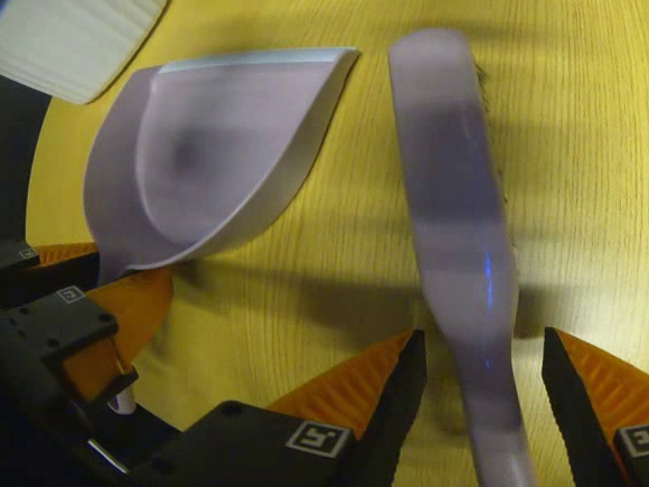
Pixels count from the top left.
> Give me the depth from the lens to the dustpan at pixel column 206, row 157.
0.228 m
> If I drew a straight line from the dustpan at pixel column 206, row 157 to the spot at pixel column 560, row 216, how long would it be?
0.215 m
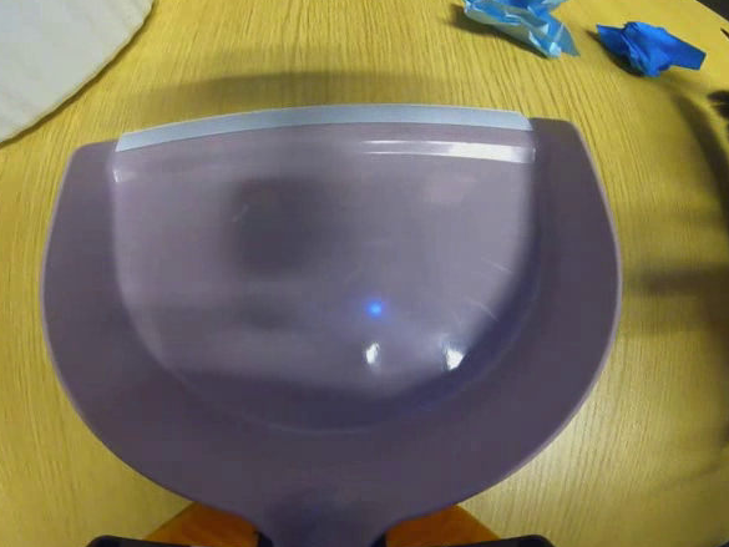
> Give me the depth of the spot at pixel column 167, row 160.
0.142 m
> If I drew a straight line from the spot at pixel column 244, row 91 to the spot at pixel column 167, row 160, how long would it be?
0.051 m
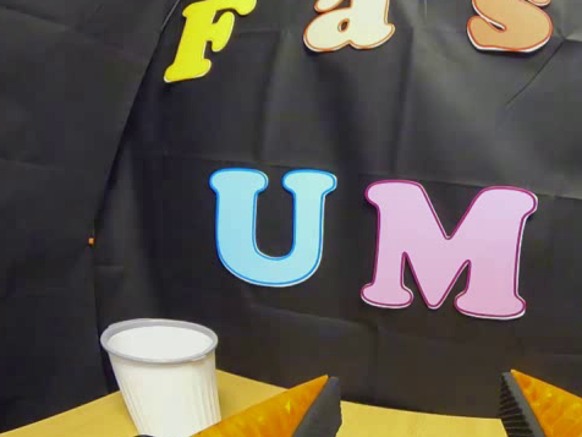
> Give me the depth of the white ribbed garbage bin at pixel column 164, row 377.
0.608 m
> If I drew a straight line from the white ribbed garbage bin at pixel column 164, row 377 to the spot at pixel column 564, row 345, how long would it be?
0.805 m
